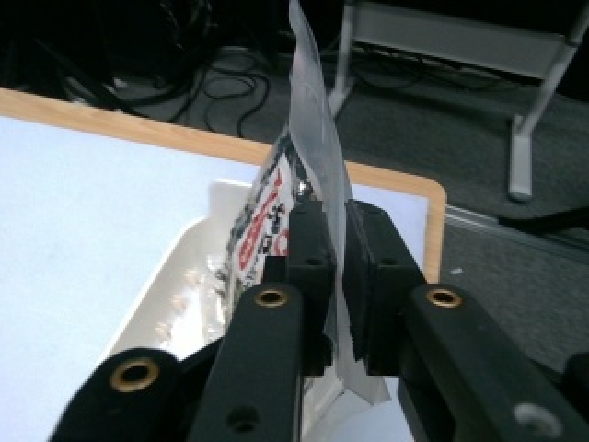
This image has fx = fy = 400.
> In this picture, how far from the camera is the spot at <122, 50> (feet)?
5.3
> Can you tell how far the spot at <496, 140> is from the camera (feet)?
4.9
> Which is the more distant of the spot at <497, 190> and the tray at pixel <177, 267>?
spot at <497, 190>
